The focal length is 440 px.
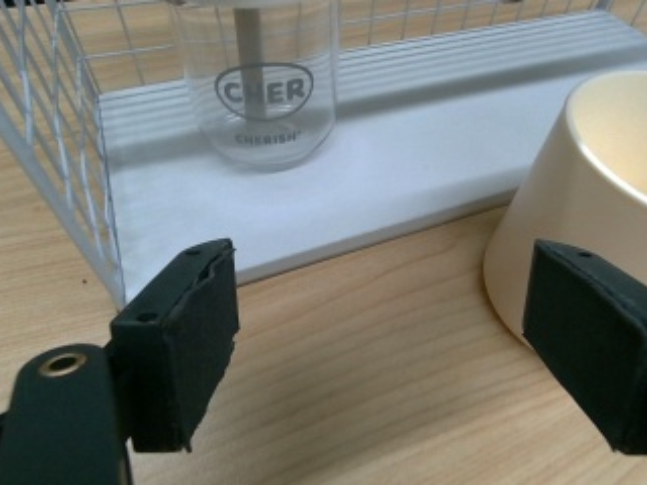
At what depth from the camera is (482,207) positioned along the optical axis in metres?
0.224

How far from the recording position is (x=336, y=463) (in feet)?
0.512

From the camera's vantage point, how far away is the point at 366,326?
0.190m

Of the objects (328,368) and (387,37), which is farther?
(387,37)

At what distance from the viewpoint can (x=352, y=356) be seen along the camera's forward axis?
182 mm

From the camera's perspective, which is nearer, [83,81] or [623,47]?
[83,81]

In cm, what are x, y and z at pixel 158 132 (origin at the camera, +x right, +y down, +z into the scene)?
(-8.9, -6.0, 24.1)

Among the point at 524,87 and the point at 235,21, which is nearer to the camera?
the point at 235,21

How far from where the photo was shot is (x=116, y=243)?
0.196 metres

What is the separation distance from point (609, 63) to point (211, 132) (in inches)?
11.10

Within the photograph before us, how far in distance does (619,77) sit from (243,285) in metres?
0.169

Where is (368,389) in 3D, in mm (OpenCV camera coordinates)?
(18, 58, 173)

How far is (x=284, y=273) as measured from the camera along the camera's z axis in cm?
20.5

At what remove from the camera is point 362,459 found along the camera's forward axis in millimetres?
157

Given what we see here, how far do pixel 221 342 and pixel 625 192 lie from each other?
0.367ft

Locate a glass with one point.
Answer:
(257,79)

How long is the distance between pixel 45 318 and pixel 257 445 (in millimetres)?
107

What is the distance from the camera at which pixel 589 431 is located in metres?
0.165
